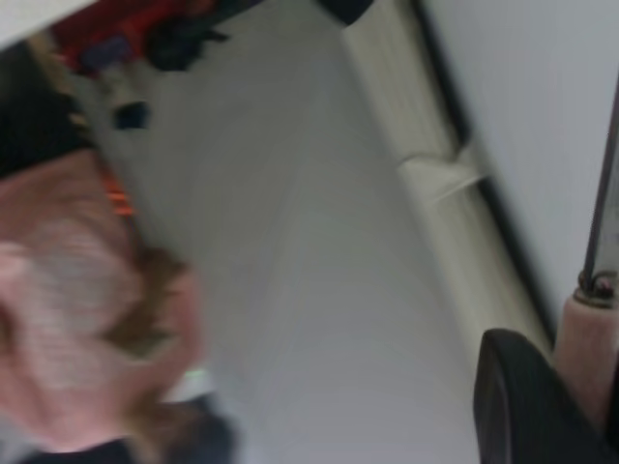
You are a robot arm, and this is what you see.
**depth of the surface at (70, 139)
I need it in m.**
1.30

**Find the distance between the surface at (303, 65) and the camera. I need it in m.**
1.31

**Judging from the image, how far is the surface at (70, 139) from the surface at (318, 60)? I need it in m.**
0.57

